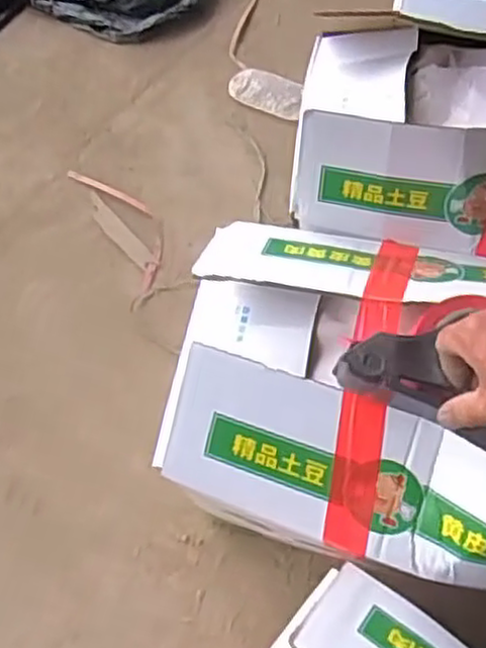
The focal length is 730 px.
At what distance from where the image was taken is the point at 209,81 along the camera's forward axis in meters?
1.29

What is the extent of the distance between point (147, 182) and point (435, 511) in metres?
0.77

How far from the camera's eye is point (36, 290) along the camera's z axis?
116.5cm

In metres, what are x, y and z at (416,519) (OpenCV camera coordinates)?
(0.155, 0.172, 0.669)

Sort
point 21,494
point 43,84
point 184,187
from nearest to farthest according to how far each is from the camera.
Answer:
point 21,494
point 184,187
point 43,84

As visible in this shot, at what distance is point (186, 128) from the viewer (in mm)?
1251

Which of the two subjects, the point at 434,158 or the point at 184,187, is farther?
the point at 184,187

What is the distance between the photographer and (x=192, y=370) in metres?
0.71

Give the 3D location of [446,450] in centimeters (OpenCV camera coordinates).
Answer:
(17.5, 10.8, 64.2)

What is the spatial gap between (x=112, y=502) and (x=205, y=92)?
0.70m

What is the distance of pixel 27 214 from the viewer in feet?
4.00

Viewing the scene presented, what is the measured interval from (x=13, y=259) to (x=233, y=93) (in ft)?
1.57

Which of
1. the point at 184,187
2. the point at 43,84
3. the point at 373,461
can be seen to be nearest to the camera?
the point at 373,461

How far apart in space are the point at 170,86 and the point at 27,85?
27.2 cm

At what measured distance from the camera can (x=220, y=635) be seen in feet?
3.23

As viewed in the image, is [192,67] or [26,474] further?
[192,67]

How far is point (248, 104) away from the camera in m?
1.27

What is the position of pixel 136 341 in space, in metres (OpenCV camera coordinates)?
(-0.161, 0.025, 1.126)

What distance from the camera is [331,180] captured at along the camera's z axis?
0.78m

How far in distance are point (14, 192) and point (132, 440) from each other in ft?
1.56

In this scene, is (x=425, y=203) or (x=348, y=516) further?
(x=425, y=203)

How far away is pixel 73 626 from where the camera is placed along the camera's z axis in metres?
1.00

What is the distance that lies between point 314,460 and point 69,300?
1.959 feet
